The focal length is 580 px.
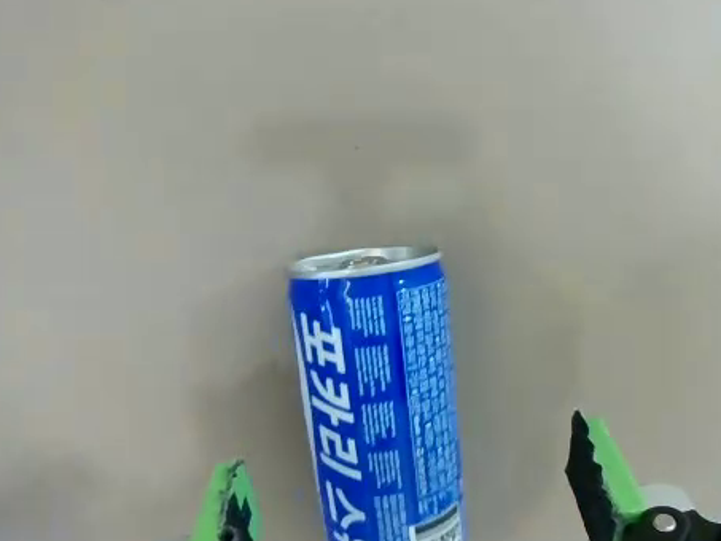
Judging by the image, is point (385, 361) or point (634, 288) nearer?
point (385, 361)

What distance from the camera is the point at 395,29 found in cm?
21.0

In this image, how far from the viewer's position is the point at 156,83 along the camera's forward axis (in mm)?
203

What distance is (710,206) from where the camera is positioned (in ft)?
0.757

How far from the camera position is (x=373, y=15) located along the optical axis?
0.683 ft

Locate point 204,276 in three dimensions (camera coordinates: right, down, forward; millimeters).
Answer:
(-59, 2, 213)

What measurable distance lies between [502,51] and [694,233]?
11.9cm

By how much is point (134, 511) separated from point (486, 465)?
0.153 metres

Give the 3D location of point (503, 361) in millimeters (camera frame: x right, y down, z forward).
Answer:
(58, 37, 228)

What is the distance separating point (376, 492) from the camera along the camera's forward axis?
0.175 m

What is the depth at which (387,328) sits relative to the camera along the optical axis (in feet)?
0.553

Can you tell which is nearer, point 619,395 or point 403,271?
point 403,271

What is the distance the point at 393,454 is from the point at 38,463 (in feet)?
0.517

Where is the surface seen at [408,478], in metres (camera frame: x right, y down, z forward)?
(0.015, 0.066, 0.175)

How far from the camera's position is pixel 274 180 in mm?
211

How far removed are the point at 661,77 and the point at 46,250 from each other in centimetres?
26.8

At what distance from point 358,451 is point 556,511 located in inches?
4.90

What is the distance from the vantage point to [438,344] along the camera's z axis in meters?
0.178

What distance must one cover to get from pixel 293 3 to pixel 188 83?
0.050 metres

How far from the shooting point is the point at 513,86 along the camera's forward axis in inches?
8.51
